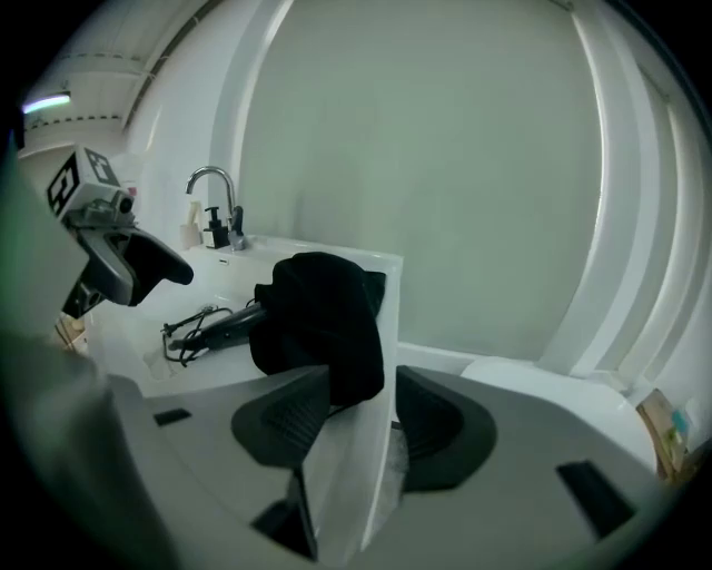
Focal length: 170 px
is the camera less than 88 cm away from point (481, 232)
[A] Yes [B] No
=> [A] Yes
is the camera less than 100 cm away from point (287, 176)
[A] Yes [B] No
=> [A] Yes
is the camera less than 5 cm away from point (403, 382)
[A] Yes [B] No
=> [B] No
